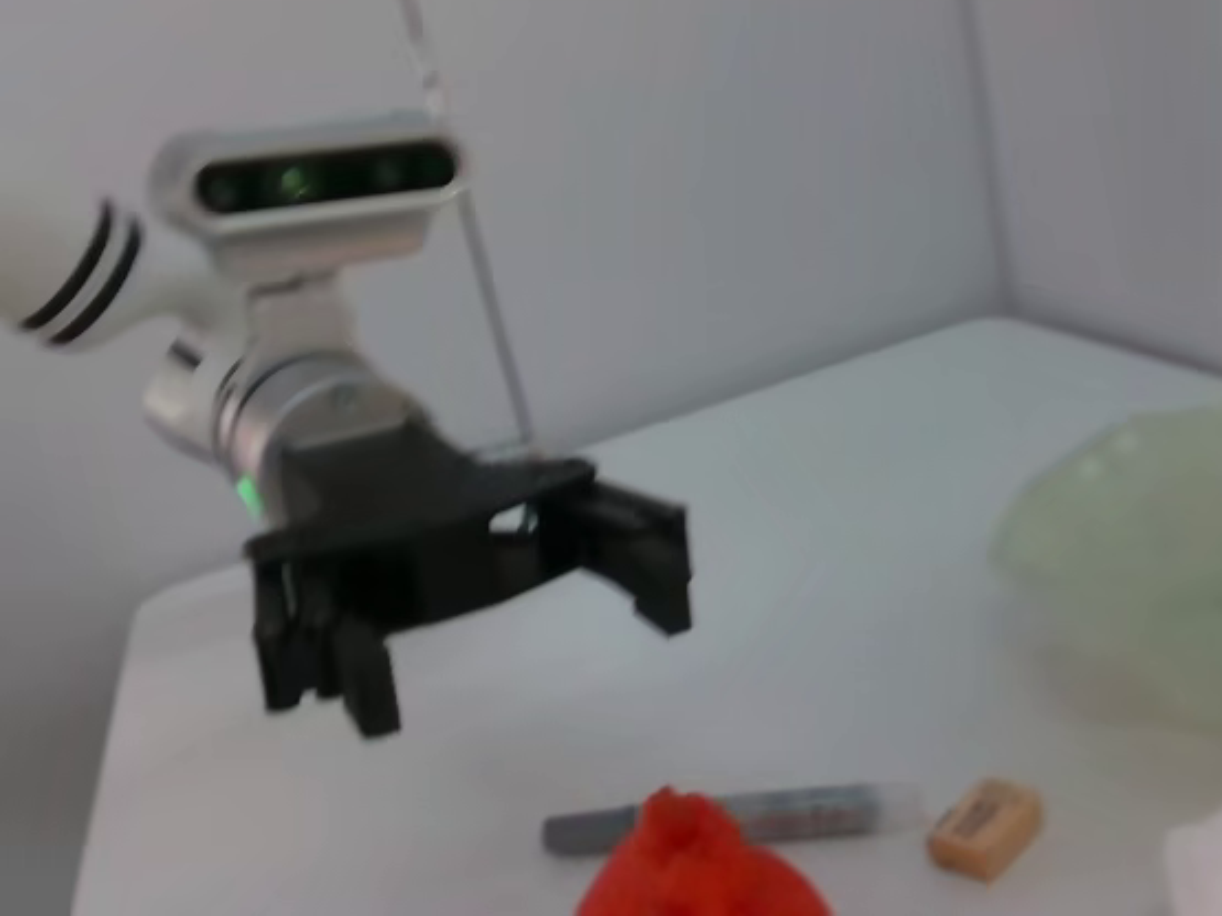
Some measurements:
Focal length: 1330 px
Question: What's the depth to the small tan eraser? In centimeters, please. Leave out the unit.
Answer: 40.5

Question: What's the depth to the grey glue stick? In centimeters, please. Leave out the unit.
Answer: 43.7

Question: how long is the thing, the small tan eraser
In centimeters, please. Leave out the unit.
Answer: 3.6

